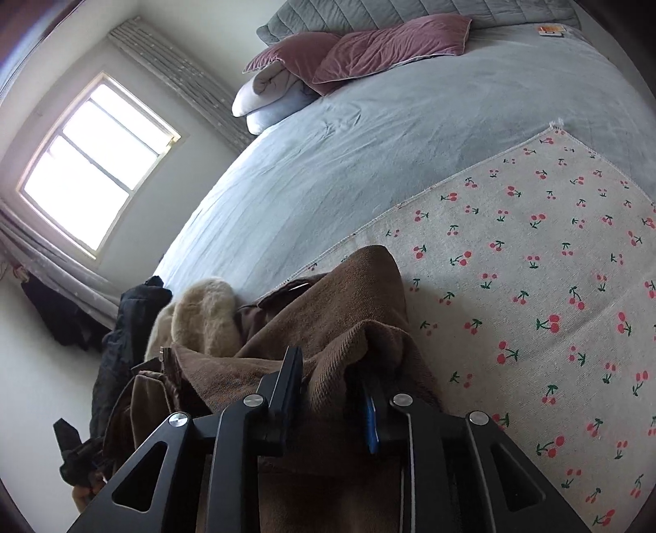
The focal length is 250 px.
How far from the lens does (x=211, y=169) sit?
1972 mm

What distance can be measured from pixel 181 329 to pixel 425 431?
0.29 m

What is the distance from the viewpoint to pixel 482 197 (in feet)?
0.63

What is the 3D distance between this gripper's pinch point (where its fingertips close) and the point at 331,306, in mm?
45

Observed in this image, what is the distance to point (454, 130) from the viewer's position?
263mm

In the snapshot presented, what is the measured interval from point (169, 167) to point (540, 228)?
2479 millimetres

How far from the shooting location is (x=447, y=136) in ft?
0.87

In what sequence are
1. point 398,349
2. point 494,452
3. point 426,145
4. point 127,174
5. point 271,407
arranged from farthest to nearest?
point 127,174 > point 426,145 > point 398,349 > point 271,407 > point 494,452

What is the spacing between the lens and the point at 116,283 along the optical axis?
5.355 ft

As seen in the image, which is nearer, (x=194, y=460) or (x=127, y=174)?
(x=194, y=460)

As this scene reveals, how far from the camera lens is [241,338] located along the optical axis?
10.05 inches

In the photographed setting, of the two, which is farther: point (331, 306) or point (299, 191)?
point (299, 191)

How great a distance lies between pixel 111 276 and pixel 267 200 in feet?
6.83

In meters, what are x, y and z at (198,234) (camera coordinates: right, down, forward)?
(-0.457, -0.186, 0.787)

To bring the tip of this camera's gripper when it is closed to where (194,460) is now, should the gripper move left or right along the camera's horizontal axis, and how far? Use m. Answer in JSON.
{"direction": "left", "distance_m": 0.041}

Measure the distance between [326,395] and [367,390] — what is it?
17 mm

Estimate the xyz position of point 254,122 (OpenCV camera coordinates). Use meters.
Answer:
(-0.456, -1.007, 1.252)

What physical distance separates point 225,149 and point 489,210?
2477 mm

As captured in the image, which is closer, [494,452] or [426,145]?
[494,452]

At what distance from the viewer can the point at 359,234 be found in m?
0.27

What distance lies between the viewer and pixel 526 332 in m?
0.12

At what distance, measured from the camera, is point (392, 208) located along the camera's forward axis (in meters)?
0.25

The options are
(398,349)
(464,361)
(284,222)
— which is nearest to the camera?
(398,349)

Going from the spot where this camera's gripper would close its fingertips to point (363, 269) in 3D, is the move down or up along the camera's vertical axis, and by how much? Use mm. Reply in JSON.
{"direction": "up", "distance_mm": 49}

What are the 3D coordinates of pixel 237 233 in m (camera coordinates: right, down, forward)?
(-0.197, -0.118, 0.512)

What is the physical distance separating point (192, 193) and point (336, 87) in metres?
1.67

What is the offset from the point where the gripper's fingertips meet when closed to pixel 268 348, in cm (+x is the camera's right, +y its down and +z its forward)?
(-5.0, 1.2, 6.6)
